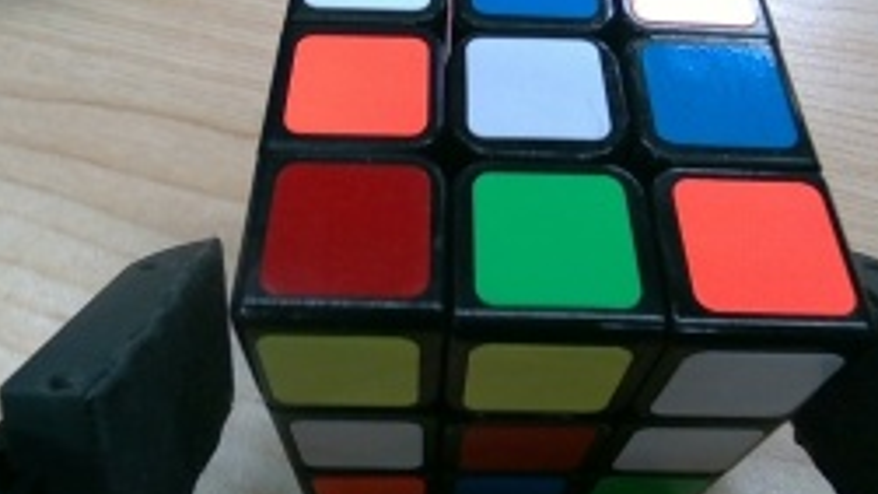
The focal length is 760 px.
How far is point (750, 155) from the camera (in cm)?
6.9
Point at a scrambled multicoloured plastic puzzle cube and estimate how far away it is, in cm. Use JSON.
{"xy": [550, 306], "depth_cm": 6.0}
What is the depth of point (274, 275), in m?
0.061
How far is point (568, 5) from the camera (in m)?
0.079
